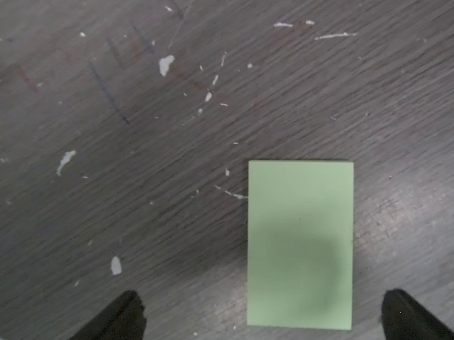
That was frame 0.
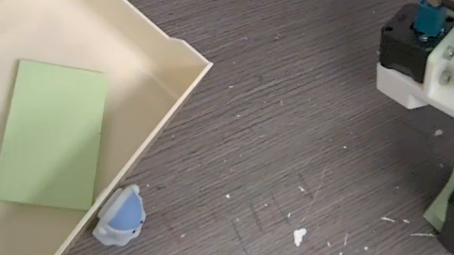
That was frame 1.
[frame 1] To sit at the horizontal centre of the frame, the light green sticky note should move right.
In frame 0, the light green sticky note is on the right.
